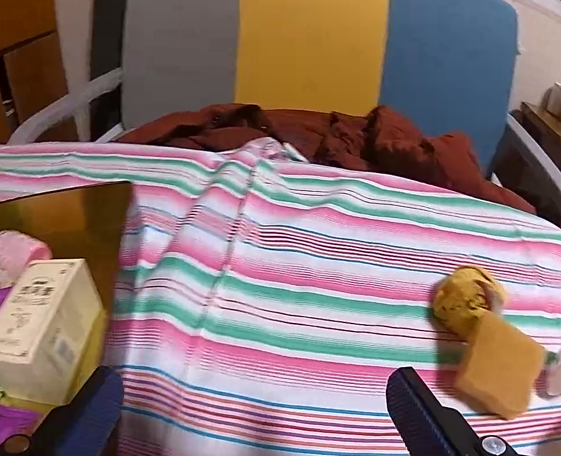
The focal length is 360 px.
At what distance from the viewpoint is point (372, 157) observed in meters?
0.680

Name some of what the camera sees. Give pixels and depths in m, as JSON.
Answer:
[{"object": "yellow ball", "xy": [467, 298], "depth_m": 0.251}, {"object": "tan block", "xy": [495, 373], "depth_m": 0.202}]

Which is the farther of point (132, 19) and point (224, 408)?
point (132, 19)

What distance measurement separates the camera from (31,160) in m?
0.480

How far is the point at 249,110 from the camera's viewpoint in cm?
67.6

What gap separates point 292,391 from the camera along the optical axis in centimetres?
22.5

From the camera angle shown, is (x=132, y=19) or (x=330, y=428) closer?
(x=330, y=428)

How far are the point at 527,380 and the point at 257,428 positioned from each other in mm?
196

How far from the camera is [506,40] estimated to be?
2.420ft

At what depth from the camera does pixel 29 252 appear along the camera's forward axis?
0.864ft

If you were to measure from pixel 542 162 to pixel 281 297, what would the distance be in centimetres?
73.7

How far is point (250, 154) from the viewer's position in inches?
18.54

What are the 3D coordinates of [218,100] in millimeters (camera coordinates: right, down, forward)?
(-167, -360, 950)

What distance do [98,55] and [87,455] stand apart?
129.6 centimetres

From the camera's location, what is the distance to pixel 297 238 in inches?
13.62

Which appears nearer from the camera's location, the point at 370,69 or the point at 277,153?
the point at 277,153

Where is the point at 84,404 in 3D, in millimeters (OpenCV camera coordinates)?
(-51, 45, 75)

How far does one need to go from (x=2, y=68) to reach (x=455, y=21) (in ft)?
4.740
